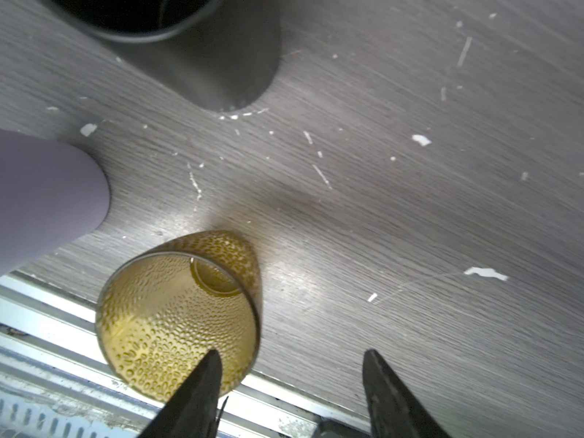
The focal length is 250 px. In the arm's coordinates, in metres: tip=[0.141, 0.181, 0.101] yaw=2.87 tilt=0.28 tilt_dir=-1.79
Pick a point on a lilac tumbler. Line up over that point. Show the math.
Lilac tumbler: at (16, 198)
Going straight down, the gripper lands at: (300, 268)
Offset right in the picture ≈ -0.132 m
Offset up in the picture ≈ 0.054 m
Picture right, in the arm's axes = (cos(yaw), sin(yaw)) = (cos(2.87), sin(2.87)) = (-0.963, 0.268)
Picture up, in the arm's axes = (-sin(yaw), cos(yaw)) = (-0.268, -0.963)
Move = offset right * picture right + offset up * picture up = -0.132 * (-0.963, 0.268) + 0.054 * (-0.268, -0.963) = (0.113, -0.087) m
Goal = tip + move = (0.141, 0.181) + (0.113, -0.087) = (0.254, 0.094) m
Length of the move = sqrt(0.113^2 + (-0.087)^2) = 0.143 m
Already lined up (within 0.02 m)? 0.143 >= 0.02, so no
